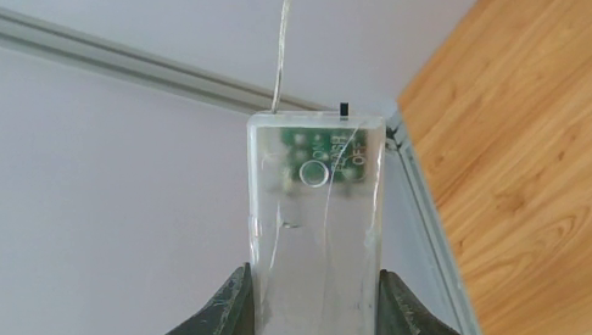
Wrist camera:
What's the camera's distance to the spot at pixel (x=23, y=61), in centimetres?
61.9 cm
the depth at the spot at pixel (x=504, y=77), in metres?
0.623 m
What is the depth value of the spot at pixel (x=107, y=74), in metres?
0.666 m
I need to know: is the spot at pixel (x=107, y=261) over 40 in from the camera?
no
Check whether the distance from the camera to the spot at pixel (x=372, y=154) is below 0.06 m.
no
